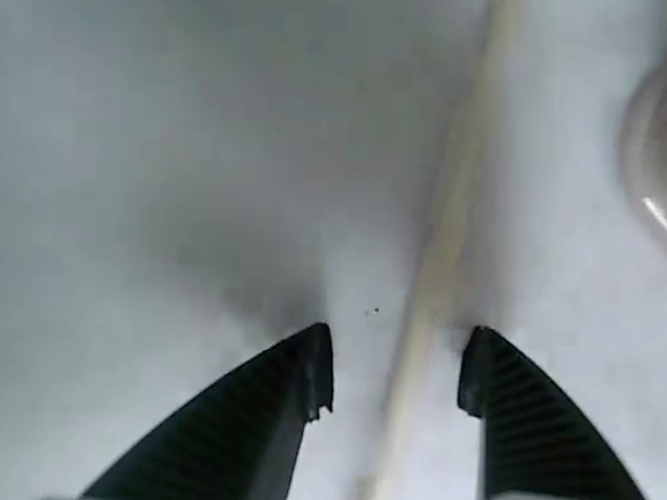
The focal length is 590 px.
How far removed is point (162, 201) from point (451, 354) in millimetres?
77

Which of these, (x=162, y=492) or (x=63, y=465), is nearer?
(x=162, y=492)

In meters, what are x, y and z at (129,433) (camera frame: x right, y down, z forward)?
(-0.050, 0.045, 0.148)

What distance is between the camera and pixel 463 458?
0.152 metres

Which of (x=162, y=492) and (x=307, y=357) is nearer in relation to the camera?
(x=162, y=492)

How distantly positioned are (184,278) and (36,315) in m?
0.035

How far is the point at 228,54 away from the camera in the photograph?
127 mm

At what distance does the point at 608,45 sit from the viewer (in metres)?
0.129

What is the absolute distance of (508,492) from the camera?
8.3 centimetres

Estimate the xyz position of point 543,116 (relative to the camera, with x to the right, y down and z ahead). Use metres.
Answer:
(0.048, -0.030, 0.133)

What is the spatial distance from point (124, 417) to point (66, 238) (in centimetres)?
4.5

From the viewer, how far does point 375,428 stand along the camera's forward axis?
0.492 feet

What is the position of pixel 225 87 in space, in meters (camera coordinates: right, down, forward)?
(-0.023, -0.035, 0.129)

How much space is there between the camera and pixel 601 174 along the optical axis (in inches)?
5.37

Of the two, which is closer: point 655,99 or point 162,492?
point 162,492

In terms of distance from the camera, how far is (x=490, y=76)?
0.130 metres

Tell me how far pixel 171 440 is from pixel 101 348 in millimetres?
56

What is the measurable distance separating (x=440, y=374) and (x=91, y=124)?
9.9 cm

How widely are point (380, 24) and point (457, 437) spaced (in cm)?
10.2

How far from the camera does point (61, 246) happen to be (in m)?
0.136

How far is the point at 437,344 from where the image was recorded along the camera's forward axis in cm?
14.5
